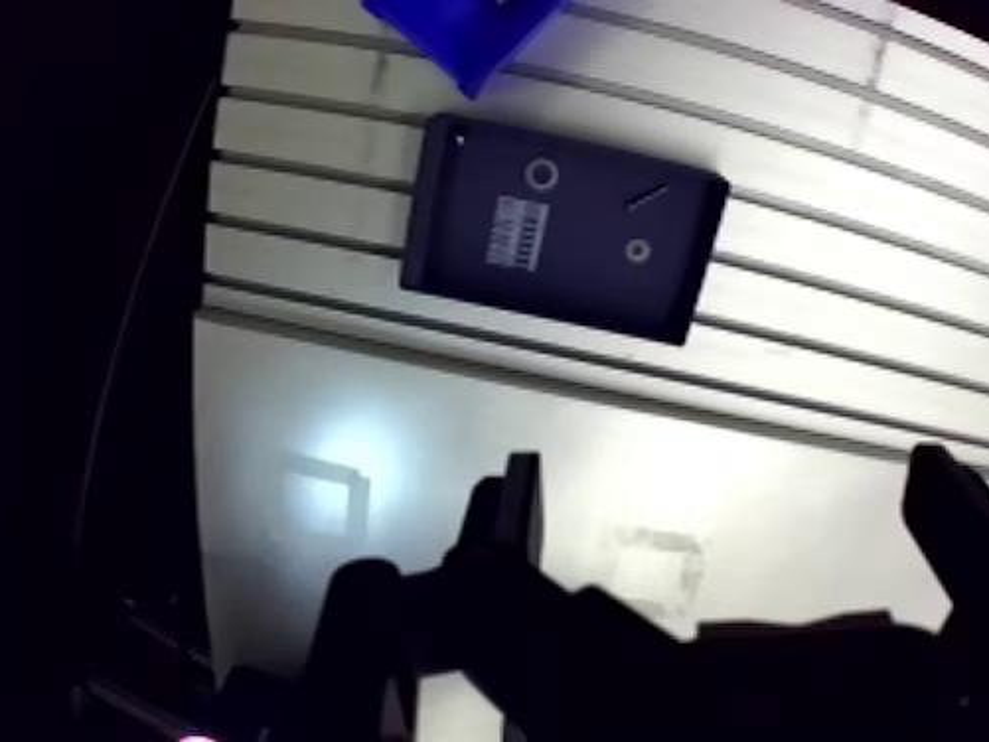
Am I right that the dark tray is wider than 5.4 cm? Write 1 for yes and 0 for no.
1

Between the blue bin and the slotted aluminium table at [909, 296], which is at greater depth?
slotted aluminium table

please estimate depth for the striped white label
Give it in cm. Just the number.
53.3

